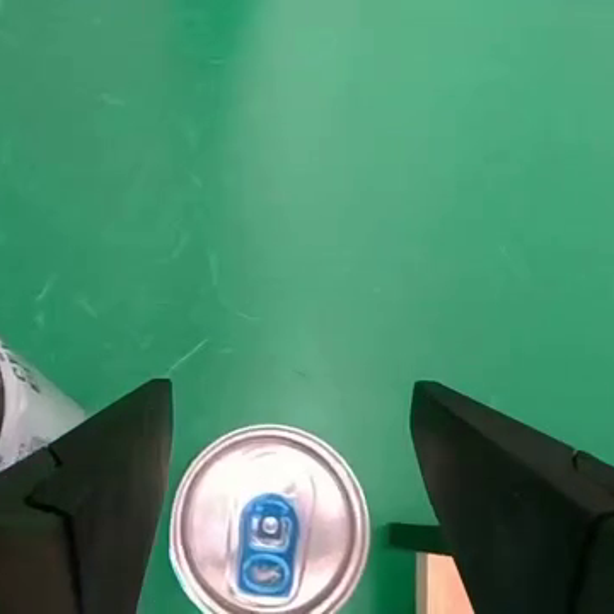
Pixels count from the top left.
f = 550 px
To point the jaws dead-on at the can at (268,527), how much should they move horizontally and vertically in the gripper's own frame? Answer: left: 0.004 m, down: 0.046 m
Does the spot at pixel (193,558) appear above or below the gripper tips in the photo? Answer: below
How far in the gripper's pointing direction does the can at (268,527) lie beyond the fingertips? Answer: 0.017 m
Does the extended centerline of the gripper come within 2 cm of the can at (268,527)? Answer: no
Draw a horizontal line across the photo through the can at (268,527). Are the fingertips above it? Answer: yes
